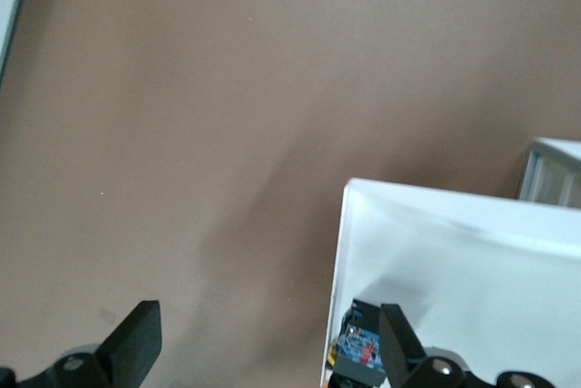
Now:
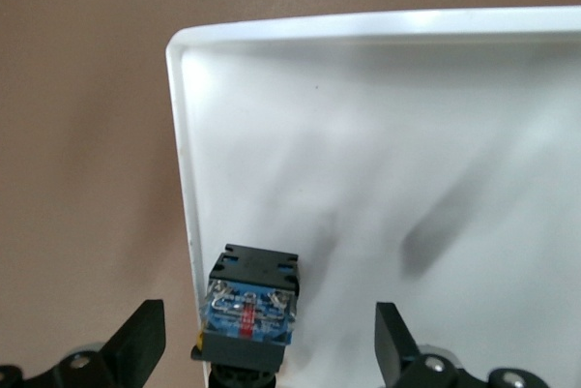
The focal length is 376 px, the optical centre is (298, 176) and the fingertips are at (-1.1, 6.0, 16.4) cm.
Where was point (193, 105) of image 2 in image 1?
[353, 217]
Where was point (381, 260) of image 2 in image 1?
[457, 327]
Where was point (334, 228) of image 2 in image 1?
[426, 302]
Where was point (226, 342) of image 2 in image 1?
[351, 363]
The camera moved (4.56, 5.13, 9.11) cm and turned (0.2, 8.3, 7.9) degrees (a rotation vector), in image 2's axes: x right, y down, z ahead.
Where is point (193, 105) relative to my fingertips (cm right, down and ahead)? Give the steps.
Match in image 1: (353, 217)
Lens distortion: small
With the camera's turn undone = (353, 217) rotated by (-0.2, -8.3, -7.9) degrees = (303, 214)
Parallax in x = 303 − 193 = 110 px
Pixels from centre = 303 − 298 = 5 px
Depth = (focal length × move right − pixels from centre × move ahead) / parallax = (376 × 4.56 − 5 × 9.11) / 110 = (1714.56 − 45.55) / 110 = 1669.01 / 110 = 15.2 cm
Right of the camera = (x − centre x) × depth / focal length = (193 − 298) × 15.2 / 376 = -4.2 cm
Down from the camera = (y − centre y) × depth / focal length = (105 − 176) × 15.2 / 376 = -2.9 cm
From the fingertips = (right, down, depth) − fingertips = (-4.2, -2.9, 15.2) − (-1.1, 6.0, 16.4) = (-3.1, -8.9, -1.2) cm
Between the fingers? no
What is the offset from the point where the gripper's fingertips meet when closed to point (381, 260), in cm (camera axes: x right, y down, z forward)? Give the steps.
Match in image 1: (457, 327)
Lens distortion: small
With the camera's turn undone = (457, 327) rotated by (-0.2, -8.3, -7.9) degrees = (414, 302)
Parallax in y = 302 − 260 = 42 px
Pixels from centre = 302 − 176 = 126 px
Depth = (focal length × move down − pixels from centre × move ahead) / parallax = (376 × 5.13 − 126 × 9.11) / 42 = (1928.88 − 1147.86) / 42 = 781.02 / 42 = 18.6 cm
Right of the camera = (x − centre x) × depth / focal length = (381 − 298) × 18.6 / 376 = 4.1 cm
Down from the camera = (y − centre y) × depth / focal length = (260 − 176) × 18.6 / 376 = 4.2 cm
From the fingertips = (right, down, depth) − fingertips = (4.1, 4.2, 18.6) − (-1.1, 6.0, 16.4) = (5.2, -1.8, 2.2) cm
Between the fingers? no
